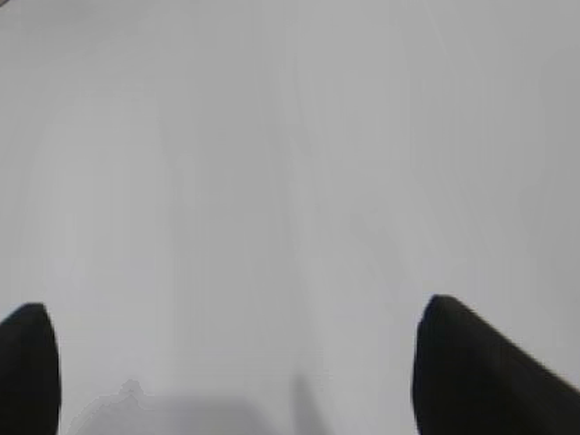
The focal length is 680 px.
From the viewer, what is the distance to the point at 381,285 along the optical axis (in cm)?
33.5

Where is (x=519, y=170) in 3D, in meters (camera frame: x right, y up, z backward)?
(0.123, 0.025, -0.379)

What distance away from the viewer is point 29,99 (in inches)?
15.50

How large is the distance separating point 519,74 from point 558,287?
144 millimetres

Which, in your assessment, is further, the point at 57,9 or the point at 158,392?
the point at 57,9

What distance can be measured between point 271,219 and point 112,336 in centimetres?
9.9

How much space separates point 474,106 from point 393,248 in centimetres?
11.2

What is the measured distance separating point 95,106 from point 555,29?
289mm

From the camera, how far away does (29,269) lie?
331mm

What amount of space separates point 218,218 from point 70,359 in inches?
3.96

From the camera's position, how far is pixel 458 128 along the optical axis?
15.52 inches

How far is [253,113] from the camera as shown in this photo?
0.394 meters

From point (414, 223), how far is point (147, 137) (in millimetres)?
154

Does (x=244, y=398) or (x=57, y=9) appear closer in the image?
(x=244, y=398)

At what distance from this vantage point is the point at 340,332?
12.61 inches

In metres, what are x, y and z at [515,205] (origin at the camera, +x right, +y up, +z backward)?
(0.117, 0.006, -0.365)

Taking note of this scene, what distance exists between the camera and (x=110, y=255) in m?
0.338

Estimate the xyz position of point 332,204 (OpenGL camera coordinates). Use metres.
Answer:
(0.022, 0.007, -0.361)

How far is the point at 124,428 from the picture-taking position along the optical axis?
0.954ft

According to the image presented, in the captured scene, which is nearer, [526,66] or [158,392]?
[158,392]

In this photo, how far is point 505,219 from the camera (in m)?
0.361
